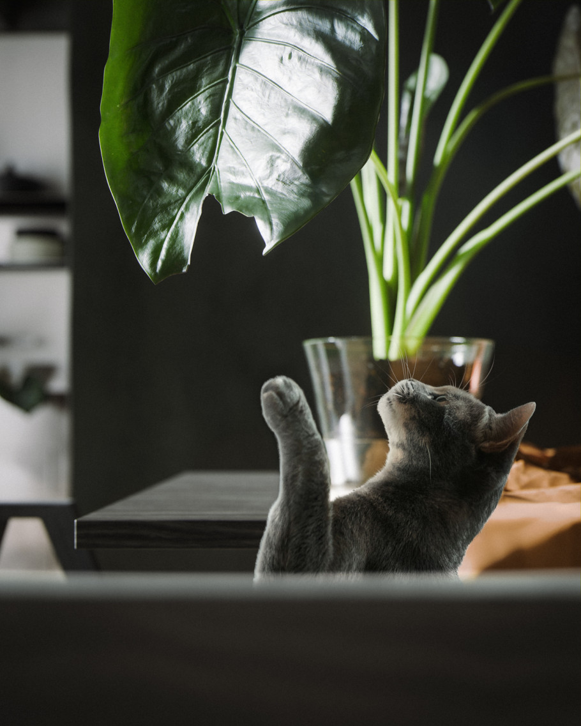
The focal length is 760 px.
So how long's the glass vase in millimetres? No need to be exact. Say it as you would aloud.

one hundred ninety-nine millimetres

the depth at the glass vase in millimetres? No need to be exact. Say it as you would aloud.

seven hundred eighty-seven millimetres

